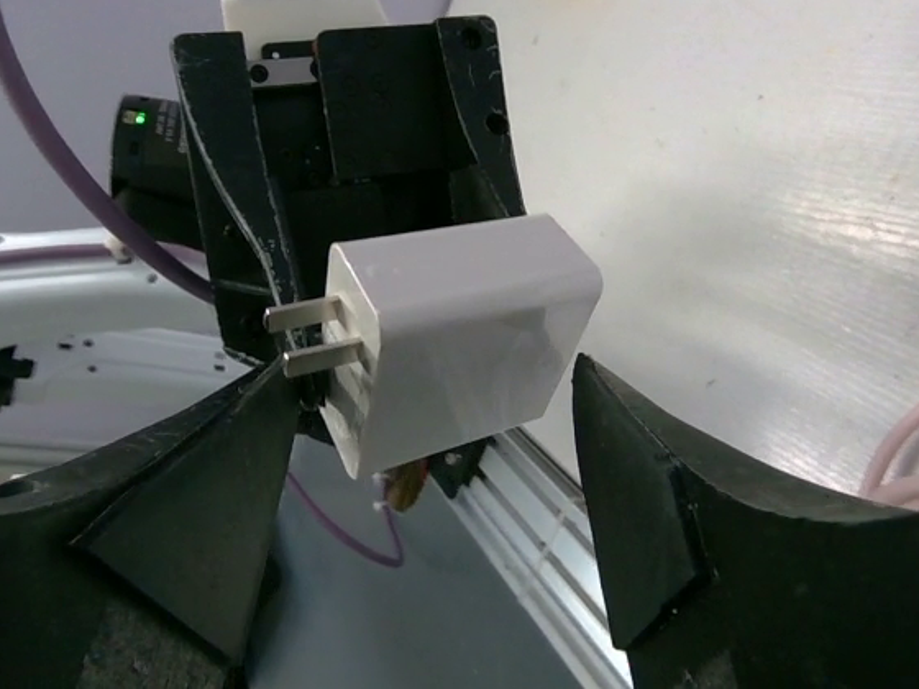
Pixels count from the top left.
- distance gripper fingertips→the white adapter block near (470, 315)?
a: 0.5 cm b: 2.6 cm c: 1.5 cm d: 0.9 cm
- b
